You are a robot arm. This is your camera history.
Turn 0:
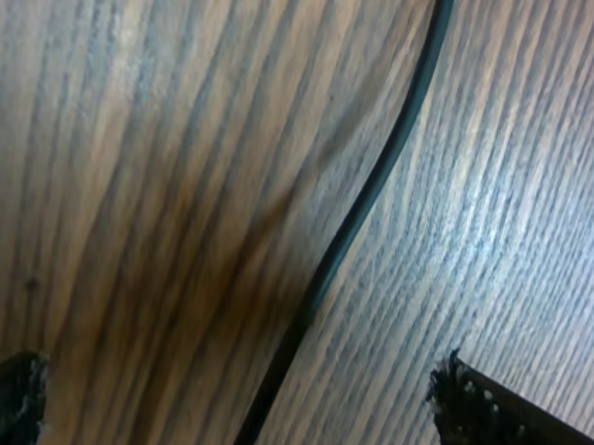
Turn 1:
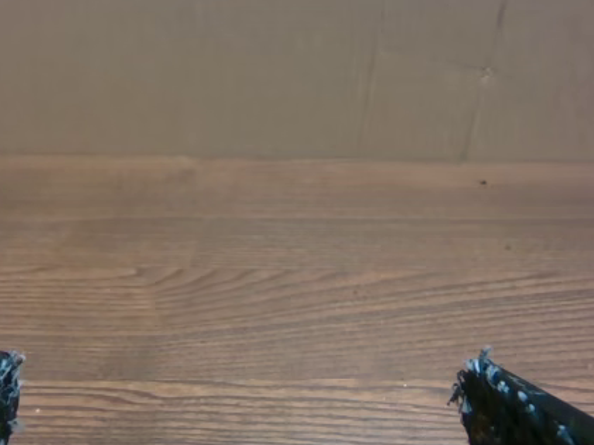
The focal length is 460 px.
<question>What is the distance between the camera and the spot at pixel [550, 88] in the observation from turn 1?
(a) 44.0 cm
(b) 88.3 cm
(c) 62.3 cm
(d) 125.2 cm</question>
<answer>c</answer>
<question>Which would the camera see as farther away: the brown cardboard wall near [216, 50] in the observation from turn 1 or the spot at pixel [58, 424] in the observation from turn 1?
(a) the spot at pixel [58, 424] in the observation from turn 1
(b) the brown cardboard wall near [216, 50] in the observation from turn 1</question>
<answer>b</answer>
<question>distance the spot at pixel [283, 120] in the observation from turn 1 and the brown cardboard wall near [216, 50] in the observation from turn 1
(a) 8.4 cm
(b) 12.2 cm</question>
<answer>b</answer>
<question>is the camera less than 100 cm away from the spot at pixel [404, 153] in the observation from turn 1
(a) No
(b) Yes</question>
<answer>b</answer>
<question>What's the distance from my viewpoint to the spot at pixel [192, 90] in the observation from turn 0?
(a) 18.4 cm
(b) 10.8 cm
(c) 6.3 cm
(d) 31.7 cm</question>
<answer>b</answer>
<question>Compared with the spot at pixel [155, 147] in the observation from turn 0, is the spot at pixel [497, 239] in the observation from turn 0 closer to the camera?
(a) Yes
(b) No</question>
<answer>b</answer>
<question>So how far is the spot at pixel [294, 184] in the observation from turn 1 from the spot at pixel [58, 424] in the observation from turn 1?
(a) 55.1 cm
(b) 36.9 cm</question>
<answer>b</answer>
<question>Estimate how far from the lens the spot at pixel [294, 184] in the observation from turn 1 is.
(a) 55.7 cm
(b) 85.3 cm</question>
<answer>a</answer>
